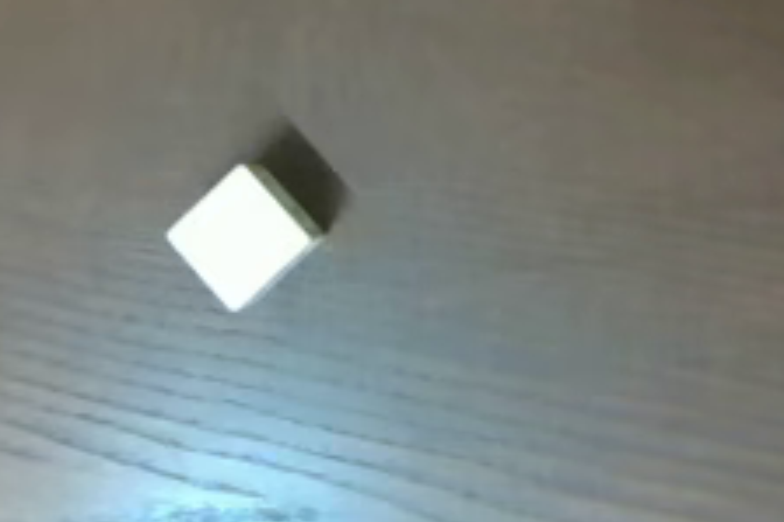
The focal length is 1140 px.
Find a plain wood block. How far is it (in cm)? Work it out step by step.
Pixel: (243, 232)
Opposite edges: (201, 275), (286, 197)
Span in the image = √((286 − 201)² + (275 − 197)²) = 115 px
Actual span ≈ 3.3 cm
Distance = focal length × actual span / span in the image = 1140 × 3.3 / 115 = 32.7 cm
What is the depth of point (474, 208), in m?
0.343
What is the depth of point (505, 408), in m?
0.339
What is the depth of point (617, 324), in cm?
33.7
